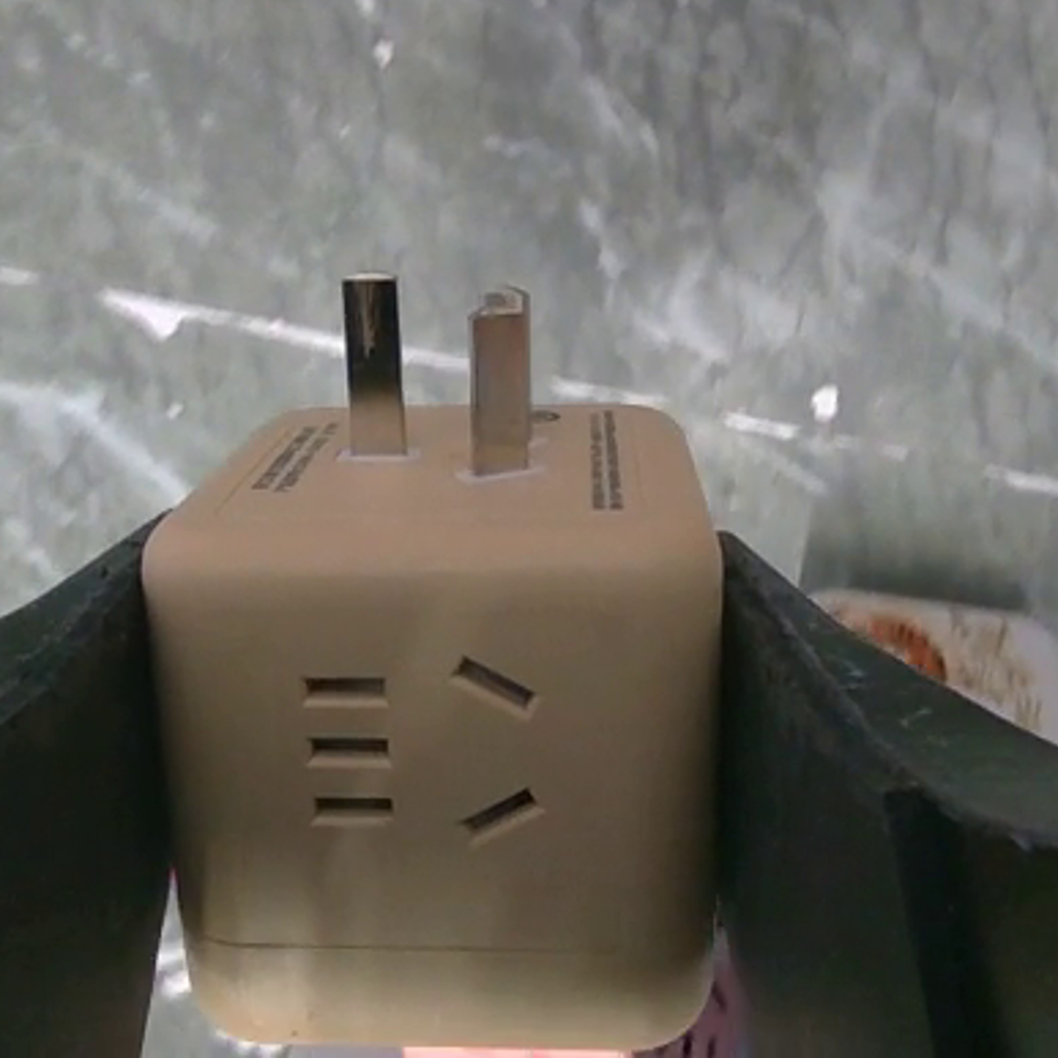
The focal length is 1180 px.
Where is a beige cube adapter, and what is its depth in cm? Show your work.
Position in the image: (436, 572)
Edges: (155, 655), (718, 668)
Size in the image = √((718 - 155)² + (668 - 655)²) = 563 px
Physical size ≈ 5.4 cm
Distance from the camera = focal length × physical size / size in the image = 1180 × 5.4 / 563 = 11.3 cm
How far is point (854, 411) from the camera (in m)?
0.260
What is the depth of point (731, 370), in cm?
26.2
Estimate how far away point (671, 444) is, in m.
0.134
